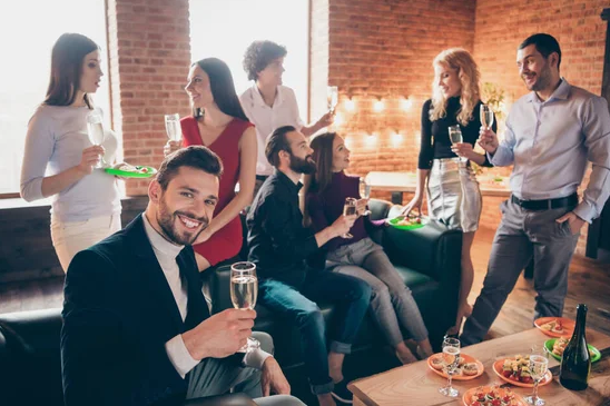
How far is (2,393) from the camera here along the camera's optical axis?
5.00ft

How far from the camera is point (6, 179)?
471cm

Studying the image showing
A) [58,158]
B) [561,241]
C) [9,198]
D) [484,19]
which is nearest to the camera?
[58,158]

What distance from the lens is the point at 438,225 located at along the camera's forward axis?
11.1 ft

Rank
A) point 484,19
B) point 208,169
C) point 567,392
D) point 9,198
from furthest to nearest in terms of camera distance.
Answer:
point 484,19
point 9,198
point 567,392
point 208,169

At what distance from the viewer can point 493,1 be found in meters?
6.36

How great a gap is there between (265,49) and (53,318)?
2283 millimetres

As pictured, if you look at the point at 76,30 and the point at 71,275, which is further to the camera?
the point at 76,30

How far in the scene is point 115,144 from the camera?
2.51 m

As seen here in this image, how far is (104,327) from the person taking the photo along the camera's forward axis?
52.6 inches

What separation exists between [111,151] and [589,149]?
2.39 metres

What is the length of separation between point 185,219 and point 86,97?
127cm

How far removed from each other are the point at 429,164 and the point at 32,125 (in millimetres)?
2424

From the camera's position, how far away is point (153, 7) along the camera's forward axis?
4.58 meters

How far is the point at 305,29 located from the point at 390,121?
4.72ft

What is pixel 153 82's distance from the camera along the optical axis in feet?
15.4

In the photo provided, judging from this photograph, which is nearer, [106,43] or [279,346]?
[279,346]

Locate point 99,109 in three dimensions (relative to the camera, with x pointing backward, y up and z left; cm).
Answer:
(-254, 45, 99)

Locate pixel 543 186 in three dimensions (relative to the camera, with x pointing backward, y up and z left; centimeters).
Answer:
(-282, 9, -126)

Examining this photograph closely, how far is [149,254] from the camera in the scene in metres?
1.51

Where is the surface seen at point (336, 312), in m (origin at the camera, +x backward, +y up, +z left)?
(-2.83, -0.58, -0.17)

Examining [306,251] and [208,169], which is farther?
[306,251]

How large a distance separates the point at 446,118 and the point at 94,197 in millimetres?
2171
